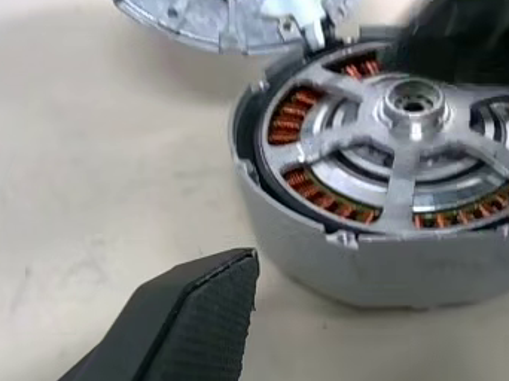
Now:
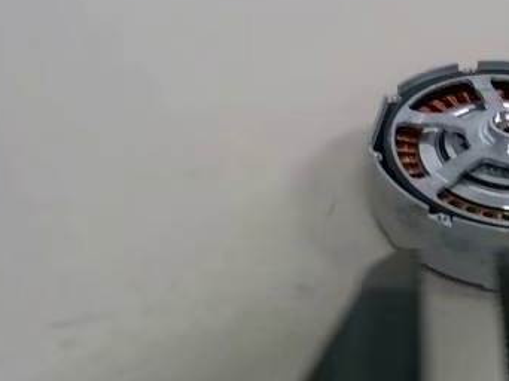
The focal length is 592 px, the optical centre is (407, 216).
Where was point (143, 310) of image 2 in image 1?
hidden
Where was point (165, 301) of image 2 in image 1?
hidden
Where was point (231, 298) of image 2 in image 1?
hidden
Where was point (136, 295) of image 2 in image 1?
hidden
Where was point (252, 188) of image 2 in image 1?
hidden
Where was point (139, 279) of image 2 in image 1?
hidden
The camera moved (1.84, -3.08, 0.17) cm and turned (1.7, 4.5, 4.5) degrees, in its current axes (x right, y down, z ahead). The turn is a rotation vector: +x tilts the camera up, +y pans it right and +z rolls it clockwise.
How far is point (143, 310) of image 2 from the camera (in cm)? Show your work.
In image 1: hidden, so can't triangulate
Depth ≈ 15.8 cm
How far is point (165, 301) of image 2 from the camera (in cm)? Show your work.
In image 1: hidden, so can't triangulate
Depth ≈ 16.0 cm
